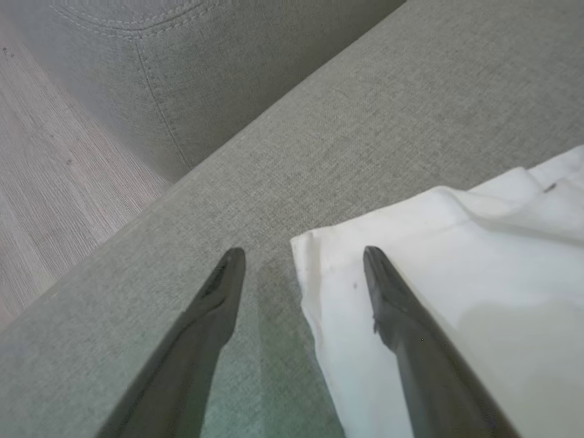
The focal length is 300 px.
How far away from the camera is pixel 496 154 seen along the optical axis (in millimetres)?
117

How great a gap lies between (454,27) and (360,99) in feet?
0.218

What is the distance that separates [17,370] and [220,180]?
12.3cm

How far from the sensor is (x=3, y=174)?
0.555 m

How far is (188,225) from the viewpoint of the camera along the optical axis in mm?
135

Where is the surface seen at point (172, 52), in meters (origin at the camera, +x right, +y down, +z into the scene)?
(-0.082, -0.115, 0.210)

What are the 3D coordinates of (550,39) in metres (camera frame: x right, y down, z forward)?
(0.123, -0.086, 0.134)

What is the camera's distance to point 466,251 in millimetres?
103

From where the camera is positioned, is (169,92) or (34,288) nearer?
(169,92)

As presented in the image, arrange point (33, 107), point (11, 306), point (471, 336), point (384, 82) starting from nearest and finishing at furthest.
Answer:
1. point (471, 336)
2. point (384, 82)
3. point (11, 306)
4. point (33, 107)

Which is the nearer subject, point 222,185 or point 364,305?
point 364,305

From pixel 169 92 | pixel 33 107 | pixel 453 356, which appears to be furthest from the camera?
pixel 33 107

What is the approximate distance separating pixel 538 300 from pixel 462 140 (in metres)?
0.068

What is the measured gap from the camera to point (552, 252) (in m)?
0.095

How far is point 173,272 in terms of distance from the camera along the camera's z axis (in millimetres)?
126

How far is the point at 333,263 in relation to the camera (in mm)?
111

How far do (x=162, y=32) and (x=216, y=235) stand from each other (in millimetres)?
161

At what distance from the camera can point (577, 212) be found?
9.8 centimetres

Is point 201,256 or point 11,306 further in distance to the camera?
point 11,306

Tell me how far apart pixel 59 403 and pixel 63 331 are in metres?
0.029

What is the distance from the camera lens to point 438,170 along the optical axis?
119 mm

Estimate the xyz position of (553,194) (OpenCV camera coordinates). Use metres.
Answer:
(0.095, -0.009, 0.102)

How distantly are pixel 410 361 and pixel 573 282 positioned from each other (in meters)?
0.071
